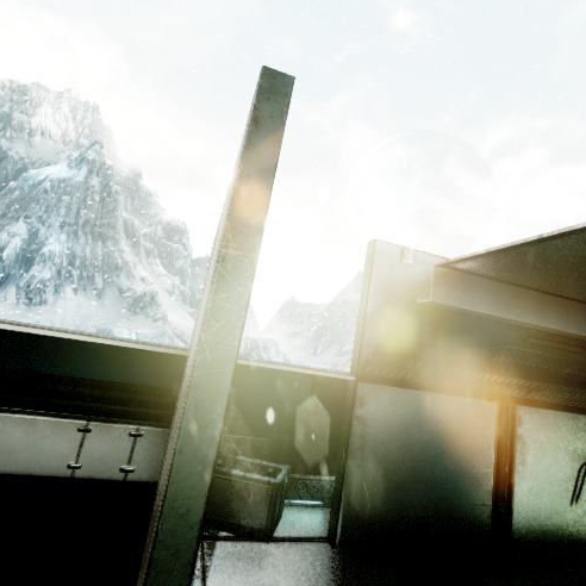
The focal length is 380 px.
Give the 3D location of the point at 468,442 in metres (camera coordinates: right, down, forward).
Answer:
(1.71, 1.44, 3.71)

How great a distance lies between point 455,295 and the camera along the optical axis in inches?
102

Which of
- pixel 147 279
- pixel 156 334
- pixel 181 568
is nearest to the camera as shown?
pixel 181 568

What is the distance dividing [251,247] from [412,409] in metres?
2.76

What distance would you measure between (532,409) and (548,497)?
0.87 metres

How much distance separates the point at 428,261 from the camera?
378 centimetres

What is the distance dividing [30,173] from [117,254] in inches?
357

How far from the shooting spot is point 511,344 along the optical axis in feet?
10.2

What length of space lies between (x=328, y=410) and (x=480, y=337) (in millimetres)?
2351

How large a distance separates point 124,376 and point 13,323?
1.26m

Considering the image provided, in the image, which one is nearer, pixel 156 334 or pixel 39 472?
pixel 39 472

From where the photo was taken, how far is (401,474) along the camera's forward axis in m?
3.51

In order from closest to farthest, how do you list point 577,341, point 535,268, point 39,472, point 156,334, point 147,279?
1. point 535,268
2. point 577,341
3. point 39,472
4. point 156,334
5. point 147,279

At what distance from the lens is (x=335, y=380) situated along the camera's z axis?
446 cm

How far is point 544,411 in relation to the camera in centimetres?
397

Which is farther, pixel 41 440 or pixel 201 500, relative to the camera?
pixel 41 440

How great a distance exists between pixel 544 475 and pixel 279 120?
4381 mm

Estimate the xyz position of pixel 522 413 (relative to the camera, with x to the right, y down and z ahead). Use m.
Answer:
(2.38, 1.25, 3.90)

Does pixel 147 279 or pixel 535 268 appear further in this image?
pixel 147 279

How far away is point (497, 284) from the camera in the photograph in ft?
8.86

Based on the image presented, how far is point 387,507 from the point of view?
3444 mm

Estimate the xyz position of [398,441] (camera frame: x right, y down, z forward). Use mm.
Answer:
(969, 1340, 3525)

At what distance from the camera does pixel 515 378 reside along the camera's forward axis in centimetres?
350
